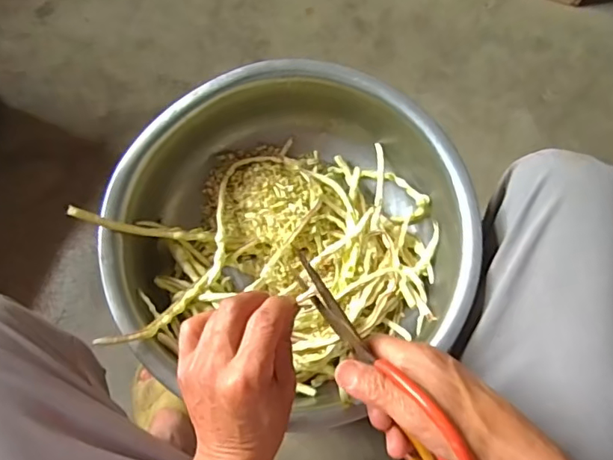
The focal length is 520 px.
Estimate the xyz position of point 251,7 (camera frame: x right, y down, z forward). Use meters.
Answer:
(-0.117, -0.474, 1.106)

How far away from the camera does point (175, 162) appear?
529mm

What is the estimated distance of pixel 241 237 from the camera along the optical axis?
1.836ft

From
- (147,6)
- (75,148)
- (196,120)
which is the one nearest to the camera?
(196,120)

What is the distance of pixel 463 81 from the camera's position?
103.9 centimetres

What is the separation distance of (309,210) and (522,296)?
0.739 ft

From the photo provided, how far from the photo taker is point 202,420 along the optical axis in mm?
367

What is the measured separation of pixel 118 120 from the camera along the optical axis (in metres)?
0.992

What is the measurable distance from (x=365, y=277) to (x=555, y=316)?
6.92 inches

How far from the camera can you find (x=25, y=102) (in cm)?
99.8

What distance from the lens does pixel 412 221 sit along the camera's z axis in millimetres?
558

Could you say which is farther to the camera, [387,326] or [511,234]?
[387,326]

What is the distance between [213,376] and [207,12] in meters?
0.938

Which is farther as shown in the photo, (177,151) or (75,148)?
(75,148)

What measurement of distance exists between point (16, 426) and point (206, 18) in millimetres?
938

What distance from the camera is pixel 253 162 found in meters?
0.581

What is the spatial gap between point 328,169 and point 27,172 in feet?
2.088

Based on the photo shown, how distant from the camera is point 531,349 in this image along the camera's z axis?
434mm

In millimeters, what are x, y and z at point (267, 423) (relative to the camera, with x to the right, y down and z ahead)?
(-27, 133, 357)

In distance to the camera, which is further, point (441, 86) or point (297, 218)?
point (441, 86)

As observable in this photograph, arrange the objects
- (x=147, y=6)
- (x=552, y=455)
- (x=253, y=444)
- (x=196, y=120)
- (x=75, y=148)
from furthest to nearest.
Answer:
(x=147, y=6) > (x=75, y=148) > (x=196, y=120) > (x=253, y=444) > (x=552, y=455)

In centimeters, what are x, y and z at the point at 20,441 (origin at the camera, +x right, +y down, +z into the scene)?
(-18.6, 13.8, 33.9)

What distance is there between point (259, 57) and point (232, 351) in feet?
2.693
